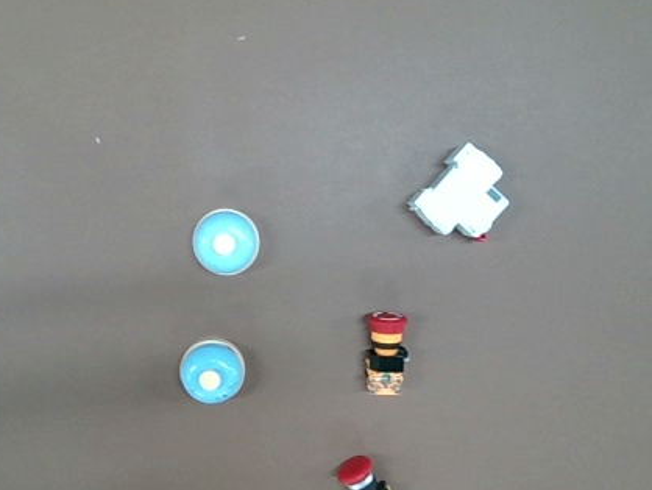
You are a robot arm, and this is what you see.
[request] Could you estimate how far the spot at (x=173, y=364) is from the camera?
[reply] Depth: 23.3 inches.
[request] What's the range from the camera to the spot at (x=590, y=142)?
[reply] Somewhere near 23.7 inches.
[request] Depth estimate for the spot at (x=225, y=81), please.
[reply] Its depth is about 22.8 inches.
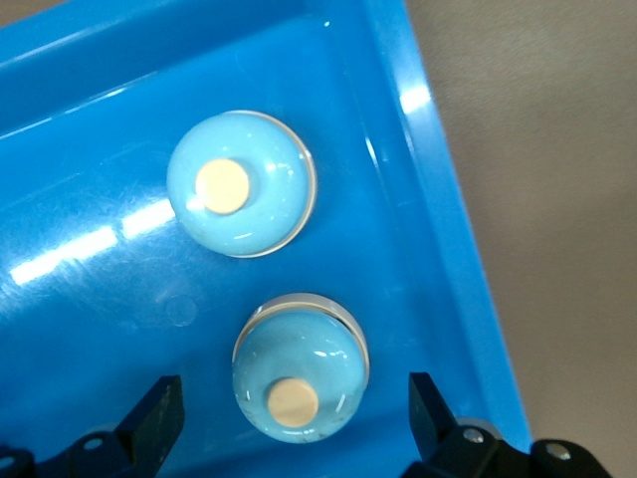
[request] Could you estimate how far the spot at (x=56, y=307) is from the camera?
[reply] Depth: 7.7 inches.
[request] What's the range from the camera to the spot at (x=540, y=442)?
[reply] Somewhere near 3.9 inches.
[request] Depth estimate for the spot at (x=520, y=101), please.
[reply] Its depth is about 6.8 inches.
